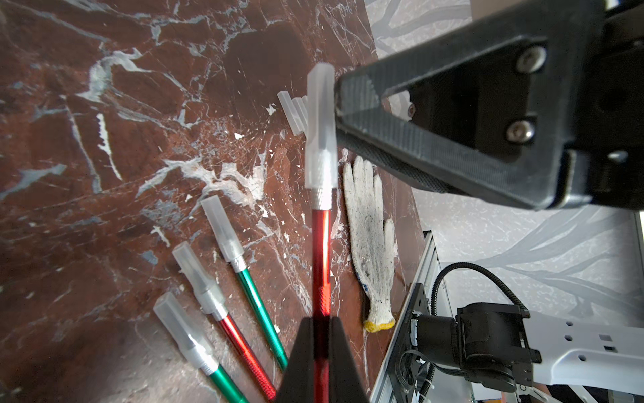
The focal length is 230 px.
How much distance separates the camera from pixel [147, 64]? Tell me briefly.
Roughly 5.3 inches.
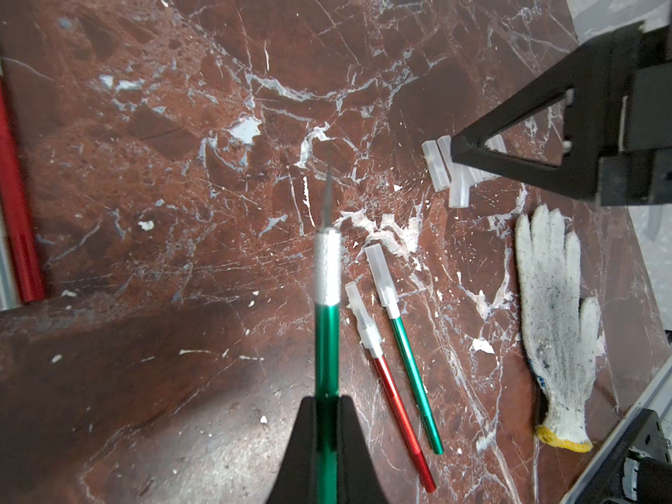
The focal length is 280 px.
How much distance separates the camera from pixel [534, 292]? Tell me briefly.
Roughly 11.1 inches.
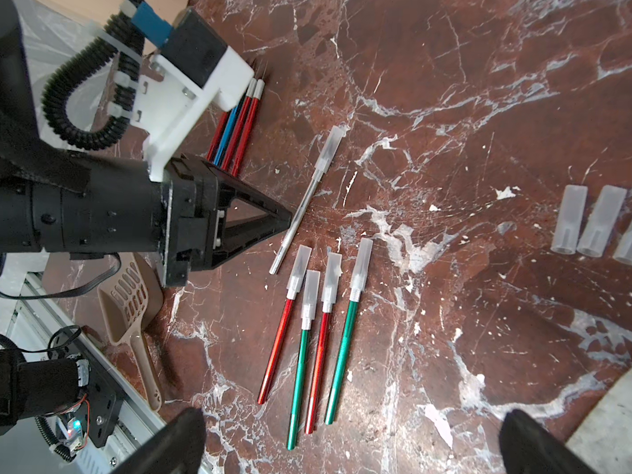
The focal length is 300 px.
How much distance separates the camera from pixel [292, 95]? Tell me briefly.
Roughly 13.3 inches.
